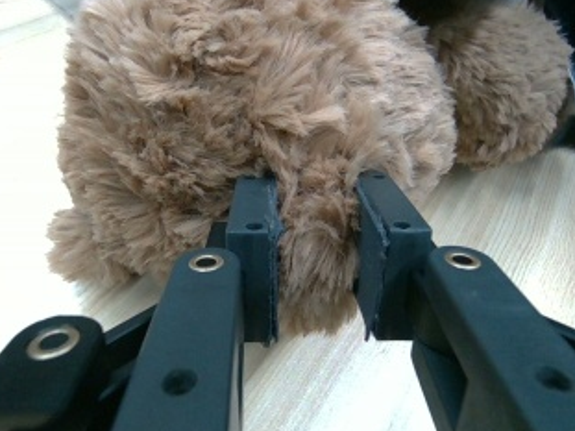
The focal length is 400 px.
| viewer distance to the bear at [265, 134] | 103 mm |
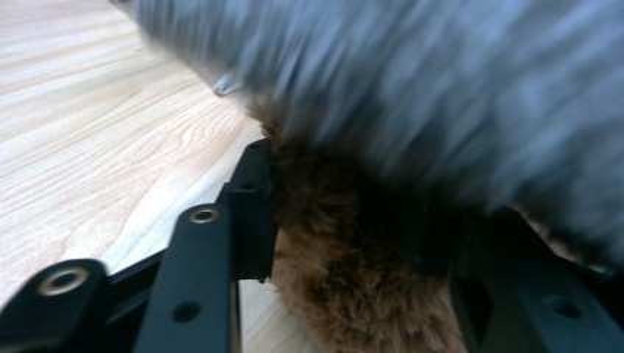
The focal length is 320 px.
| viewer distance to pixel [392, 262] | 107 mm |
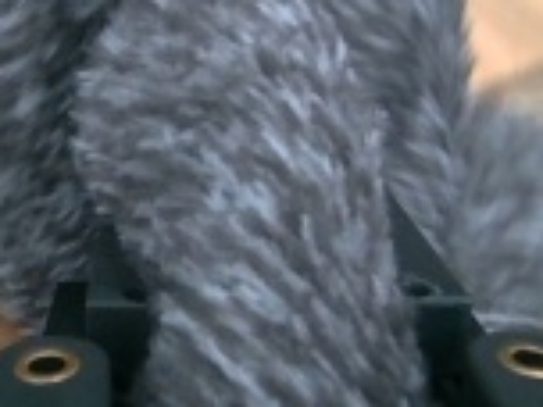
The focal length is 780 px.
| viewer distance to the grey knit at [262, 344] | 73 mm |
